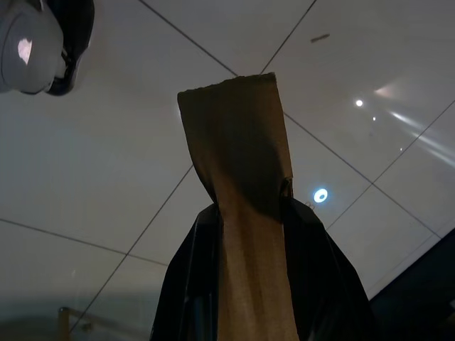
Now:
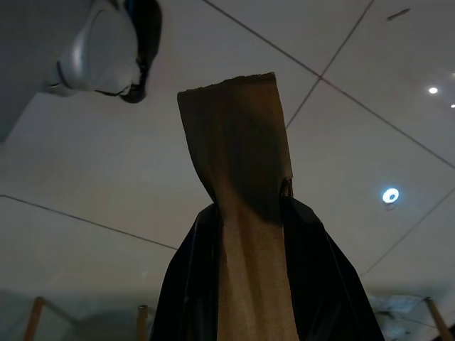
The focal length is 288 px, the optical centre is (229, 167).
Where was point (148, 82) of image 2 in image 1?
[75, 75]
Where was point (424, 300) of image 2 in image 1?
hidden
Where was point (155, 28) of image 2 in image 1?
[84, 21]
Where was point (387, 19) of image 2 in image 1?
[310, 41]
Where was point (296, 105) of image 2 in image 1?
hidden
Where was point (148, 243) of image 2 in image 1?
[74, 242]
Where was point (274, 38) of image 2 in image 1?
[208, 45]
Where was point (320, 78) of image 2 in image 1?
hidden
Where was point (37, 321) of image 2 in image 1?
out of view
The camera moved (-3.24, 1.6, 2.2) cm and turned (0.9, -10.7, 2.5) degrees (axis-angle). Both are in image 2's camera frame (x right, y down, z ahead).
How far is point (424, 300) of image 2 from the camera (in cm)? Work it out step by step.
Match in image 1: hidden, so can't triangulate
Depth by eye ≈ 105.9 cm
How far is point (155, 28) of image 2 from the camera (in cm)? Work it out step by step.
Match in image 1: (84, 21)
Lens distortion: small
Without the rotation = (84, 21) rotated by (-0.9, 10.7, -2.5) degrees = (142, 42)
Disparity in y = 42 − 28 = 14 px
Pixels from centre = 42 − 167 = -125 px
Depth = (focal length × move down − pixels from centre × move ahead) ÷ disparity = (288 × 1.6 − (-125) × 2.2) ÷ 14 = (460.8 − (-275)) ÷ 14 = 735.8 ÷ 14 = 52.6 cm
